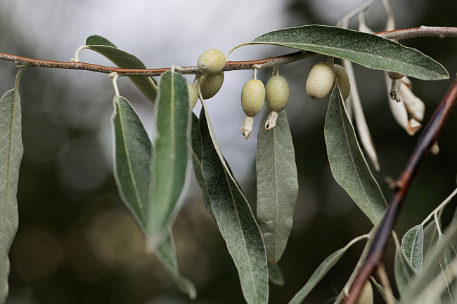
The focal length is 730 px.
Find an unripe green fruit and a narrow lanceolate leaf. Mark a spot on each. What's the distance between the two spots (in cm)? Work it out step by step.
Unripe green fruit: at (252, 97), depth ≈ 22.0 cm
Narrow lanceolate leaf: at (357, 50), depth ≈ 21.4 cm
Offset in the image plane ≈ 3.4 cm
Depth offset = 22.0 - 21.4 = 0.6 cm
Straight-line distance = √(offset in the image plane² + depth offset²) = √(3.4² + 0.6²) = 3.5 cm
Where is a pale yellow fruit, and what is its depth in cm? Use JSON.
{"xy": [320, 81], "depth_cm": 22.3}
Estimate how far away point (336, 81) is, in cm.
23.3
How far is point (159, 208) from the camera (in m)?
0.17
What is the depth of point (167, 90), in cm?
19.9
